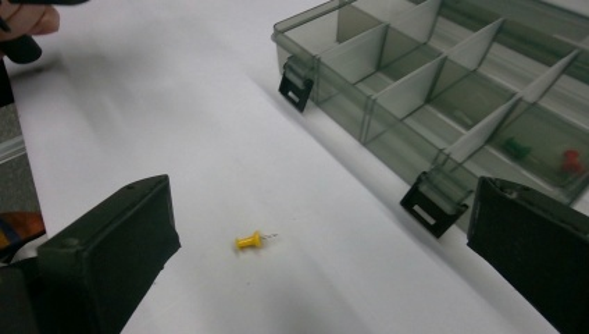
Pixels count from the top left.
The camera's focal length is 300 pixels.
Where in the image can you see the yellow pushpin?
Answer:
(252, 241)
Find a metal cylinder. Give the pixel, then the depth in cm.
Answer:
Not in the image.
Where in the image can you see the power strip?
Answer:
Not found.
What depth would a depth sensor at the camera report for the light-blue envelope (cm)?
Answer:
No light-blue envelope in this image.
